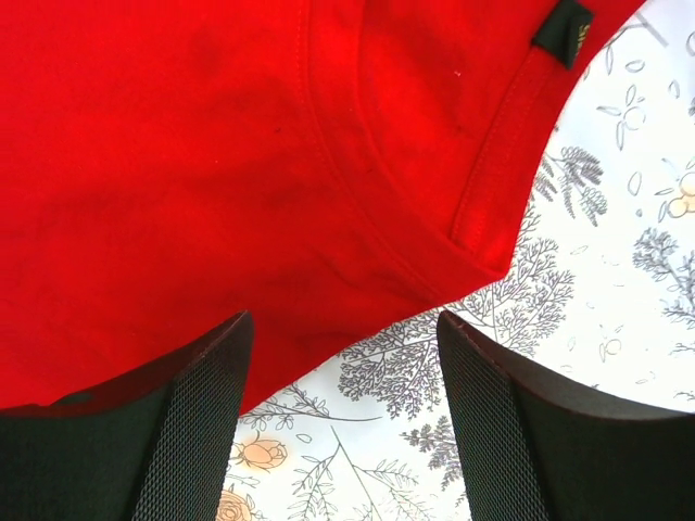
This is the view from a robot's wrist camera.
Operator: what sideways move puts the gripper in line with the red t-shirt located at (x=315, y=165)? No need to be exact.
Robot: Left: 0.01 metres.
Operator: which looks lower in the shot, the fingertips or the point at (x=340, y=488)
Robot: The point at (x=340, y=488).
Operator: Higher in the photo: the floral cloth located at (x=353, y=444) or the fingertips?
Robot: The fingertips.
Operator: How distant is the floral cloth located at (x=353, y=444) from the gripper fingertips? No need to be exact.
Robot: ~0.08 metres.
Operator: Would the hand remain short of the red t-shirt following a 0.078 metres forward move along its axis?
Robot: No.
